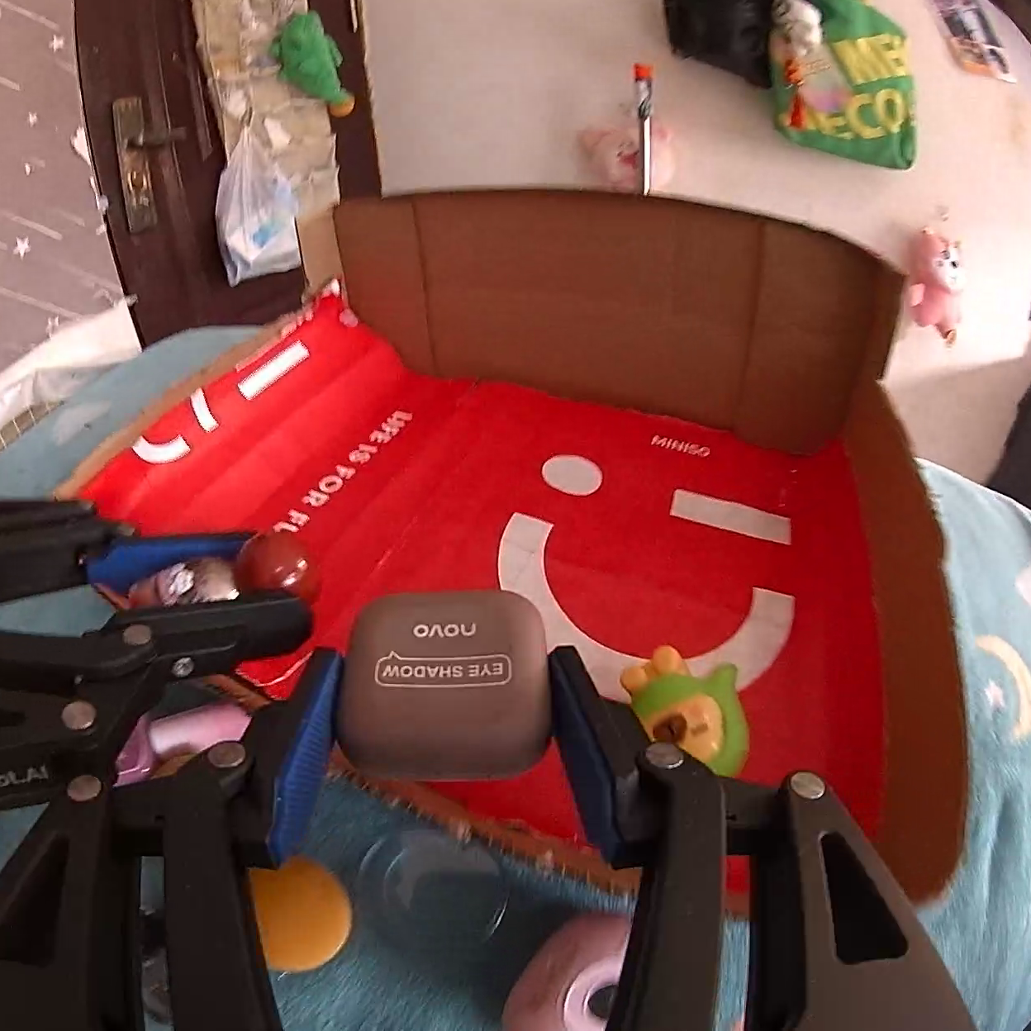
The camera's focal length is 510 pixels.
Edge to edge, the matte grey case spans 1.8 inches.
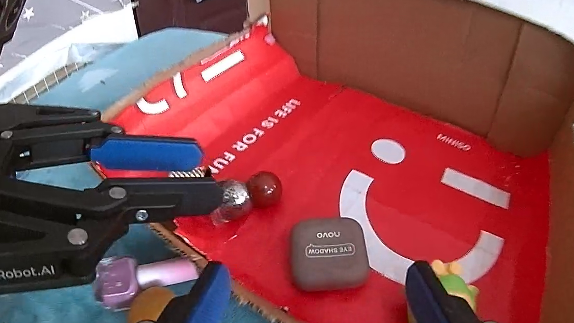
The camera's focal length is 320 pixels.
Edge to edge, the grey eye-shadow case spans 1.9 inches.
